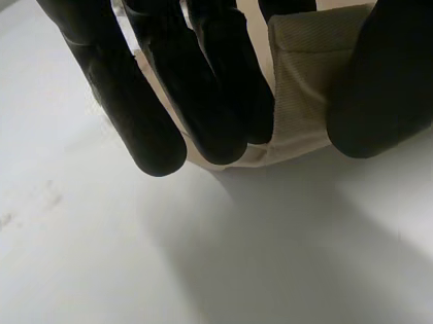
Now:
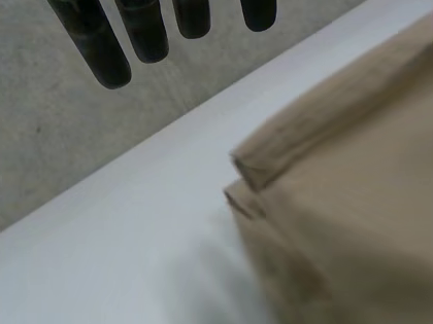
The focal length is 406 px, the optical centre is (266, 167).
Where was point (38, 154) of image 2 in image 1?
out of view
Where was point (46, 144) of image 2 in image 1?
out of view
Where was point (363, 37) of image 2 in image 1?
out of view
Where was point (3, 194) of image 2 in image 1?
out of view
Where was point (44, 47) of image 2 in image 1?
out of view
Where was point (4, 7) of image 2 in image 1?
out of view
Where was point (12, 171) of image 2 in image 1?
out of view
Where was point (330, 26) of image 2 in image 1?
out of view
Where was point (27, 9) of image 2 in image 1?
out of view
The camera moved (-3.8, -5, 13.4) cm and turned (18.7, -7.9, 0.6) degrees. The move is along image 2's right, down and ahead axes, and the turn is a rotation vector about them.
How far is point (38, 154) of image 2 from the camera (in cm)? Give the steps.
In image 1: out of view, so can't triangulate
Depth ≈ 61.6 cm
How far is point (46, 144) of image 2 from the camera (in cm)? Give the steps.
In image 1: out of view, so can't triangulate
Depth ≈ 61.8 cm
